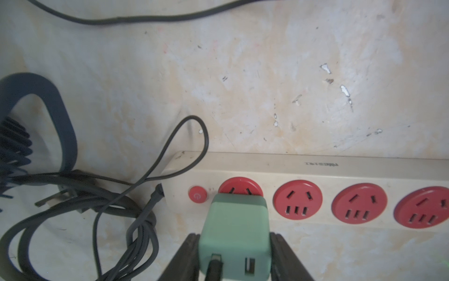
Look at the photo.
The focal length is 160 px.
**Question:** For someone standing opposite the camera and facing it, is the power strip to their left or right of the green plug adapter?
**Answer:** Left

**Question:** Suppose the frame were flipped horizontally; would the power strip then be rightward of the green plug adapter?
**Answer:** No

